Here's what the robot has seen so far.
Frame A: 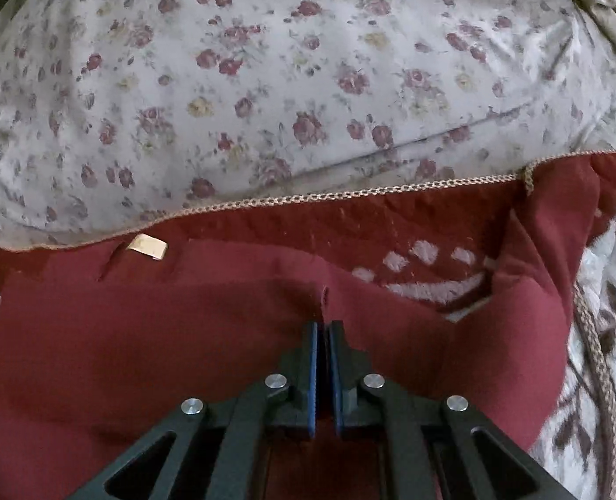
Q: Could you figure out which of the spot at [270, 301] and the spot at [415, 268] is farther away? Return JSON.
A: {"value": "spot at [415, 268]"}
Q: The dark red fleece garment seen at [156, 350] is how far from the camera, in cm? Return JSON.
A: {"value_cm": 12.6}
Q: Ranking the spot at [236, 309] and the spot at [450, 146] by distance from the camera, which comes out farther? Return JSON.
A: {"value": "spot at [450, 146]"}
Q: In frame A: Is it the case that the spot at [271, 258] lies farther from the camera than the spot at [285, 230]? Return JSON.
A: {"value": false}
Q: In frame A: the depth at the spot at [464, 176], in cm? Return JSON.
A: {"value_cm": 23.5}
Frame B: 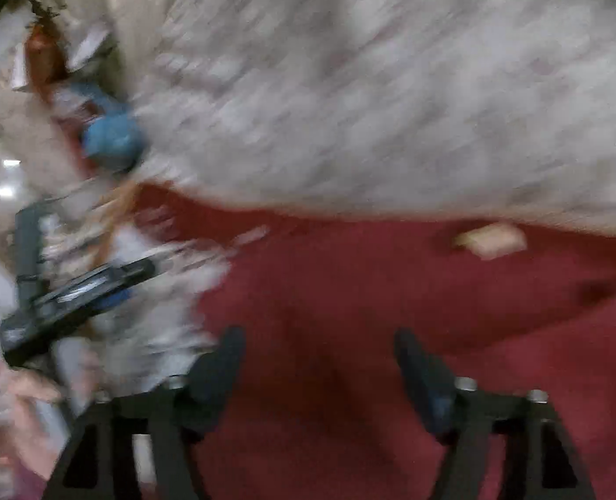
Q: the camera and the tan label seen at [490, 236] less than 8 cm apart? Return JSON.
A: {"value": false}
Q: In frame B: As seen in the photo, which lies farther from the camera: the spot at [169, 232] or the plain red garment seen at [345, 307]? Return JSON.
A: {"value": "spot at [169, 232]"}
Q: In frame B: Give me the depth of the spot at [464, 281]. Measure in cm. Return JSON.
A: {"value_cm": 18.0}
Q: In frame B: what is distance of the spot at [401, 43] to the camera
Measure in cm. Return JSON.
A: {"value_cm": 20.8}
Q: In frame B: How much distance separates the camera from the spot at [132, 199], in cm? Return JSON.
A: {"value_cm": 46.8}
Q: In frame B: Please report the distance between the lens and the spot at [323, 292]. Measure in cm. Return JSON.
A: {"value_cm": 22.5}
